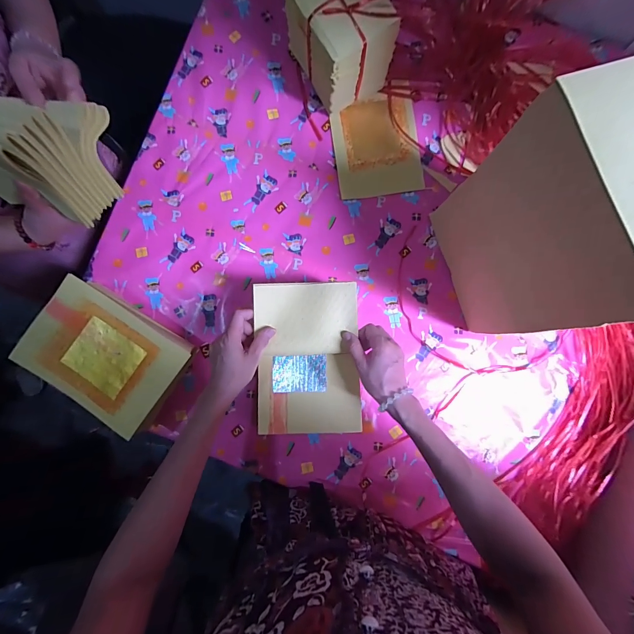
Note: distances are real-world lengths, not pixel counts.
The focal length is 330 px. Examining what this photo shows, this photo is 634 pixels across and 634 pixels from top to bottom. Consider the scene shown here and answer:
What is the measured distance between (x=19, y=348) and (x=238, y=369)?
342mm

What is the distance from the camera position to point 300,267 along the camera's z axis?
61.1 cm

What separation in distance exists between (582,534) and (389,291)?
492 mm

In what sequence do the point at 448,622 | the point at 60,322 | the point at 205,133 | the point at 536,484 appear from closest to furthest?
the point at 448,622 → the point at 60,322 → the point at 536,484 → the point at 205,133

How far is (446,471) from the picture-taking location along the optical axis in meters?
0.390

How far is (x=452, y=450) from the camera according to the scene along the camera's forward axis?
1.294 feet

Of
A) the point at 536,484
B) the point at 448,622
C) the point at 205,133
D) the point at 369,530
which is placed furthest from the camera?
the point at 205,133

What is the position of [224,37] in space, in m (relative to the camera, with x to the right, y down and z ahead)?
(-0.178, -0.537, 0.626)

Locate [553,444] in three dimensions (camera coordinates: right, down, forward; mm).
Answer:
(413, 223, 570)

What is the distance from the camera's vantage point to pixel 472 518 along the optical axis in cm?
36.3

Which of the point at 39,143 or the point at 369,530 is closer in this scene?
the point at 39,143

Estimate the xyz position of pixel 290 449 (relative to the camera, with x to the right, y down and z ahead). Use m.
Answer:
(-0.049, 0.240, 0.591)

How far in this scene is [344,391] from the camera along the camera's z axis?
0.515m

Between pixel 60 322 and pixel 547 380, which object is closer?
pixel 60 322

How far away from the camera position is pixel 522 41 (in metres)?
0.622

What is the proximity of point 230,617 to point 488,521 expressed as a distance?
27.0 cm

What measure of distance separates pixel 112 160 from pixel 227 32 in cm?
34.0

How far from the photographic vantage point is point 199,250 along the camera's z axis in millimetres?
612

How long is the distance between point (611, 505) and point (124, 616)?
2.191ft

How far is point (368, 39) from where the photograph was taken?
1.658 feet

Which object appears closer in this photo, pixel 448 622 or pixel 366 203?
pixel 448 622

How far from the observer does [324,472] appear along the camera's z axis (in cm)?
58.3

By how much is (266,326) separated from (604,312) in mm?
405
